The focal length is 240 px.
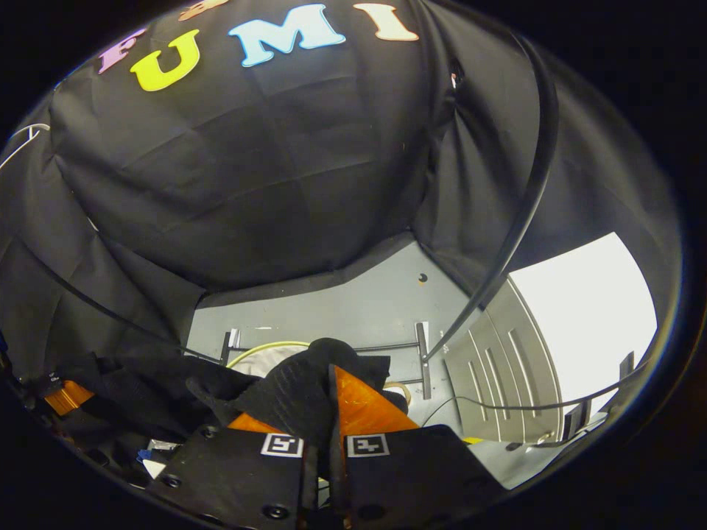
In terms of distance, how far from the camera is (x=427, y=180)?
0.955 metres

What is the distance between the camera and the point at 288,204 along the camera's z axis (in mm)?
788

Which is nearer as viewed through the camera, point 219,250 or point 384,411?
point 384,411

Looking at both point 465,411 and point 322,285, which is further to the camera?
point 322,285

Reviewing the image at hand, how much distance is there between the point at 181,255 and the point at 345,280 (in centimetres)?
76.0

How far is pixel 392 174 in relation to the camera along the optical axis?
0.824 metres

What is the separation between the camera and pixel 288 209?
80.2 centimetres

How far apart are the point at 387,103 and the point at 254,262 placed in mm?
893

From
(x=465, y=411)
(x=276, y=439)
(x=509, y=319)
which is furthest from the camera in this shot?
(x=465, y=411)

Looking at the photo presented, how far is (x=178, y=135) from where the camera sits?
0.476 metres

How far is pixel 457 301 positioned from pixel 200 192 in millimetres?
1122

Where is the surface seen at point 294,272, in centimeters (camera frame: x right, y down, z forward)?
(-27.3, 4.0, 105.9)

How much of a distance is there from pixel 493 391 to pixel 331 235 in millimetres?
832

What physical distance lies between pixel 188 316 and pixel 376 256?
3.543 ft

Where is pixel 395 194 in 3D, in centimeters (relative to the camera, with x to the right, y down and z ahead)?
(17.9, -33.0, 92.9)

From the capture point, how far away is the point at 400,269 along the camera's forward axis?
1.077 m

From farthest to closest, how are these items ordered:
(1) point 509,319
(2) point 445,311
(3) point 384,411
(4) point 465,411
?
(2) point 445,311 → (4) point 465,411 → (1) point 509,319 → (3) point 384,411

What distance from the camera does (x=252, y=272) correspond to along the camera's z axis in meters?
1.004

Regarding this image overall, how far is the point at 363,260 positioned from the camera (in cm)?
110.2

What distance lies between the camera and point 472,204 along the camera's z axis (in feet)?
2.774

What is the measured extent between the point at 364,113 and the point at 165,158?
0.685 meters

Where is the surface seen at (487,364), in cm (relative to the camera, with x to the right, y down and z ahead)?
(32.2, 25.6, 43.8)

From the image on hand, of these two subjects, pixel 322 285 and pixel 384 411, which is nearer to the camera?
pixel 384 411
